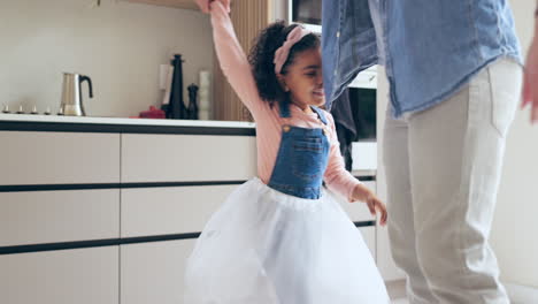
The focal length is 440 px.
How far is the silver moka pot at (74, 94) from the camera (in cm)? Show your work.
Endpoints: (76, 73), (76, 116)
Actual size: about 22.1 cm
Apparent size = 116 - 73 = 43 px
Depth = focal length * actual size / apparent size = 440 * 22.1 / 43 = 226.1 cm
